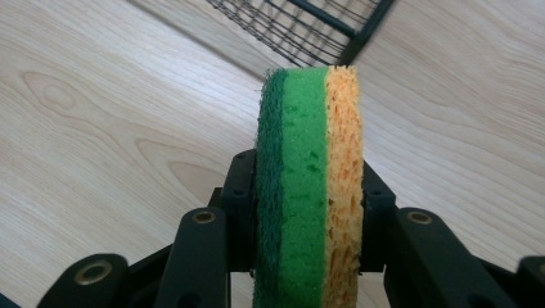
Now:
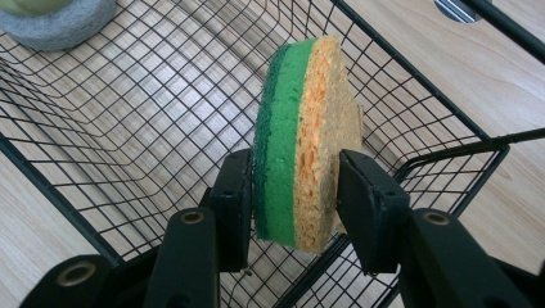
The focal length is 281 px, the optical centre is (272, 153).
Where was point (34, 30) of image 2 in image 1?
out of view
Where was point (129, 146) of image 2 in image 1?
out of view
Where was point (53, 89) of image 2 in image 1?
out of view
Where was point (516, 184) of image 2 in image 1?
out of view
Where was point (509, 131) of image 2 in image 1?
out of view
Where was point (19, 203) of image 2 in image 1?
[87, 38]
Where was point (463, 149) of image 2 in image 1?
out of view
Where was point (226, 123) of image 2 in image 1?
out of view
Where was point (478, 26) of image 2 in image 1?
out of view
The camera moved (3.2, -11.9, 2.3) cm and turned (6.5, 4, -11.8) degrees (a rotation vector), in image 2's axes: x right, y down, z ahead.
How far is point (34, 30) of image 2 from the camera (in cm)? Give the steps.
Match in image 1: out of view, so can't triangulate
Estimated depth: about 17.4 cm
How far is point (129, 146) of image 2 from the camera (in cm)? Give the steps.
Match in image 1: out of view, so can't triangulate
Estimated depth: about 18.5 cm
